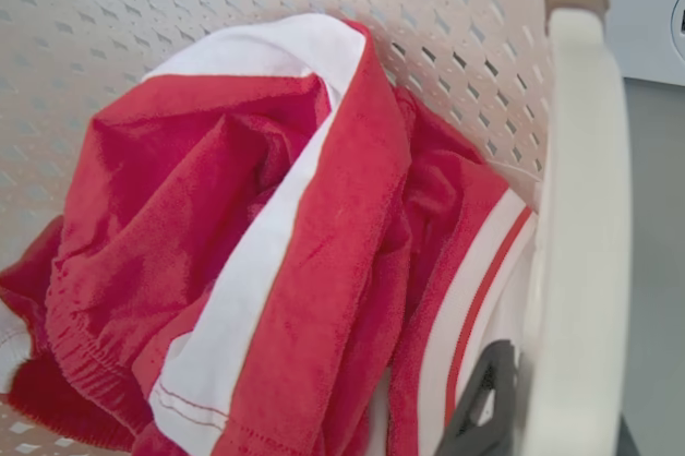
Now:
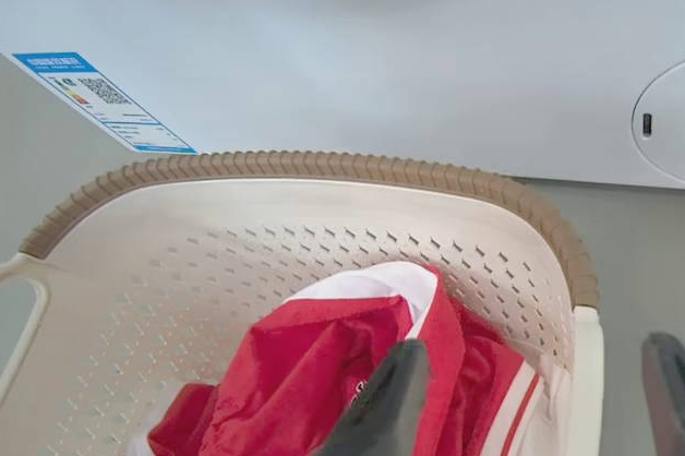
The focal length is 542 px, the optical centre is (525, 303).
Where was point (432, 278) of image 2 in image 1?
moved
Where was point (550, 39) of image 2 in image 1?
out of view
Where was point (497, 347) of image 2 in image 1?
moved
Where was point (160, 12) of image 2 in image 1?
out of view
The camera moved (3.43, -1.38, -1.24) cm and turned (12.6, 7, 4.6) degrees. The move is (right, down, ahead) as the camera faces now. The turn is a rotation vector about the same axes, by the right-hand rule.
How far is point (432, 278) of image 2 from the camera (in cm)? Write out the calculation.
Same point in image 1: it moved, so can't triangulate
Estimated depth ~ 25.6 cm
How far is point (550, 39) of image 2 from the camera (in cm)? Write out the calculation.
Same point in image 1: out of view, so can't triangulate
Estimated depth ~ 27.0 cm
